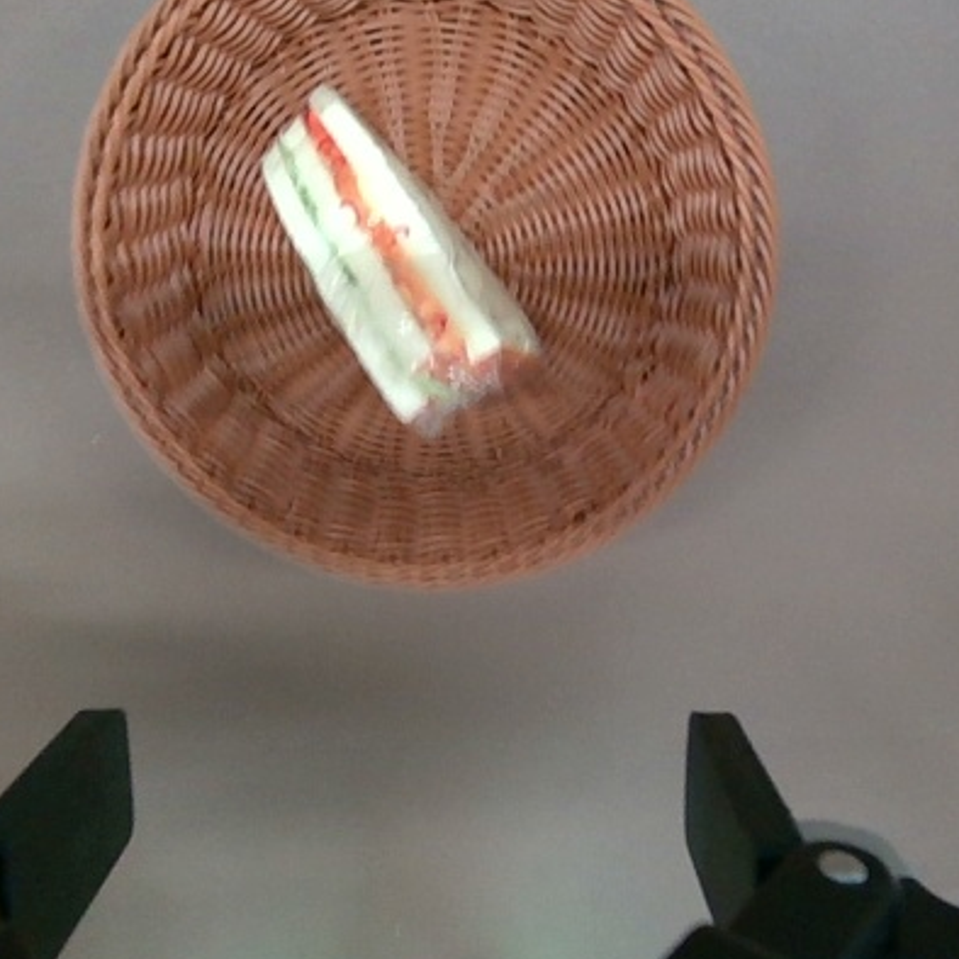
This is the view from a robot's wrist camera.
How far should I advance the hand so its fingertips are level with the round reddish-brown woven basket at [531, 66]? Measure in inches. roughly 10.8 inches
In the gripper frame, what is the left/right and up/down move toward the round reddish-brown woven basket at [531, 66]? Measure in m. right by 0.033 meters / up by 0.163 meters
